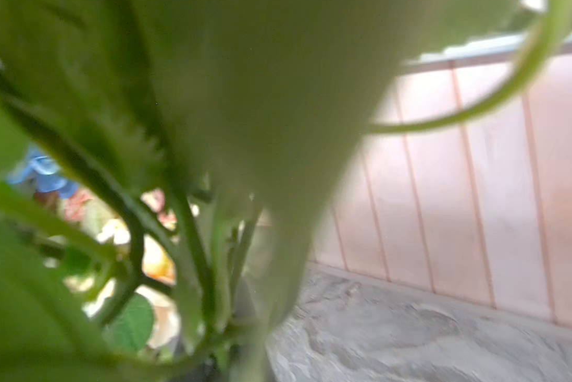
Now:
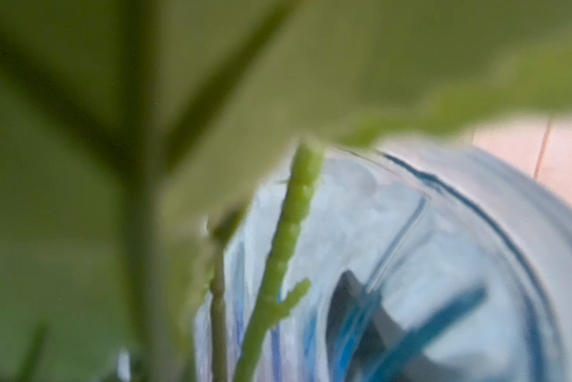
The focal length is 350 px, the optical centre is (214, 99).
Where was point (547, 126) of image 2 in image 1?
[421, 234]
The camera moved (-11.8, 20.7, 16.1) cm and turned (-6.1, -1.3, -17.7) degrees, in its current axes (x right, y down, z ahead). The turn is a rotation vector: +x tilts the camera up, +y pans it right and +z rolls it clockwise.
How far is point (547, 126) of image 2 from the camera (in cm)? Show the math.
Same point in image 1: (421, 234)
Lens distortion: small, but non-square pixels can throw off triangulation
Depth by eye ≈ 41.3 cm
